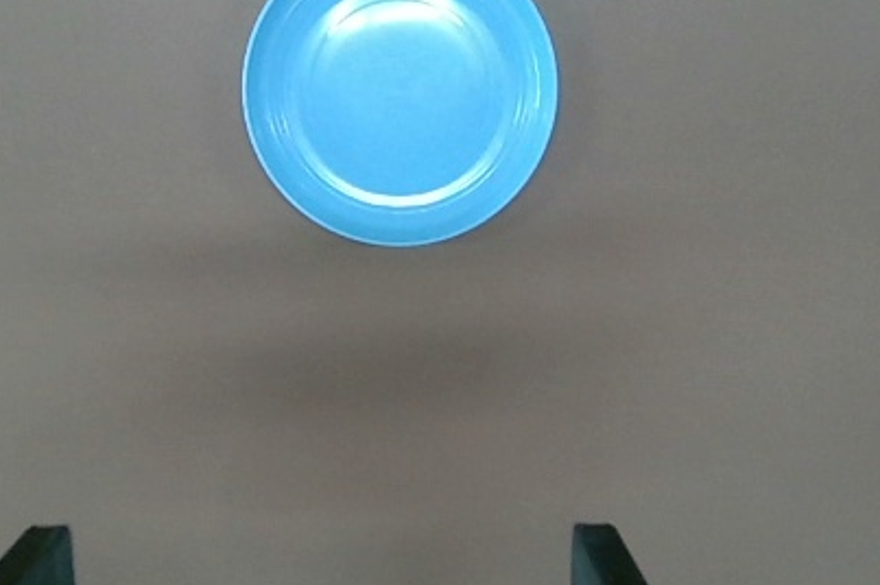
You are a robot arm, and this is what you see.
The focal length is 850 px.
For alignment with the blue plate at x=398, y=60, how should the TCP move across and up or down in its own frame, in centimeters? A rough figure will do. 2 to the right, then 13 up
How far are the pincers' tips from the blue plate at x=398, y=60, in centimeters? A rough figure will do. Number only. 41
